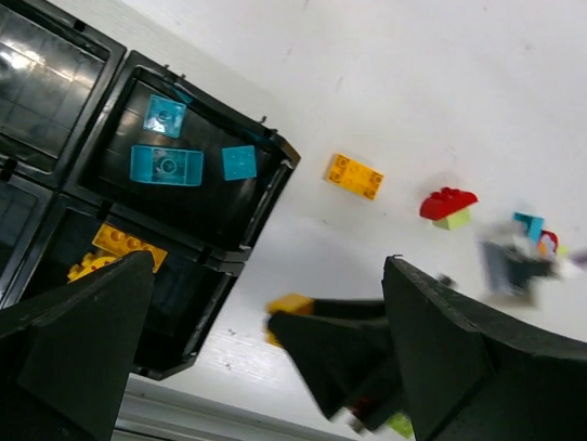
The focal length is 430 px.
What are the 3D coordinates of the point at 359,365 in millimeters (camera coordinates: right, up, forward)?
(40, -88, 259)

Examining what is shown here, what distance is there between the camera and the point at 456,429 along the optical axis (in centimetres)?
8.7

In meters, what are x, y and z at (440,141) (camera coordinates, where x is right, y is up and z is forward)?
(0.177, 0.096, 0.517)

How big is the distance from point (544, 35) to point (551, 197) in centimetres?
21.7

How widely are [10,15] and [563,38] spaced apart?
62.5 centimetres

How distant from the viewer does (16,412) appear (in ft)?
0.24

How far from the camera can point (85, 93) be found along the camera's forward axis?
0.37 m

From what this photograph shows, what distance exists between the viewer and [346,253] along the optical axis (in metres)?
0.50

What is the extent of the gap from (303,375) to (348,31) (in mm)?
348

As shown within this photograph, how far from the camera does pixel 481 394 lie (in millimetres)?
77

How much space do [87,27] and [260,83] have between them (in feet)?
0.57

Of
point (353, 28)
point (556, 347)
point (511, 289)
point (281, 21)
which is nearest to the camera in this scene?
point (556, 347)

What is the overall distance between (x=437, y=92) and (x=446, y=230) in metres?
0.17

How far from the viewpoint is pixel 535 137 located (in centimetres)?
56.8

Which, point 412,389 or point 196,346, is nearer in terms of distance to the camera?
point 412,389

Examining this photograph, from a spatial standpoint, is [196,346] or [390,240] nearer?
[196,346]

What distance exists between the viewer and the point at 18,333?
0.07 metres

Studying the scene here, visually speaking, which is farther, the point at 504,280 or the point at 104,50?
the point at 104,50

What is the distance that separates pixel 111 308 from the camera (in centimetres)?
11.3

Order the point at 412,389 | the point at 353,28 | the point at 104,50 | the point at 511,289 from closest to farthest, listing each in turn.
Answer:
1. the point at 412,389
2. the point at 511,289
3. the point at 104,50
4. the point at 353,28

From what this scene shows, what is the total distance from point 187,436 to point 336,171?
1.141 ft

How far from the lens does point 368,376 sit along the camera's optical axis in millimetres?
253

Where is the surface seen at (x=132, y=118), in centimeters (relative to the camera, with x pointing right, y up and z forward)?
(-14.9, 9.4, 38.8)
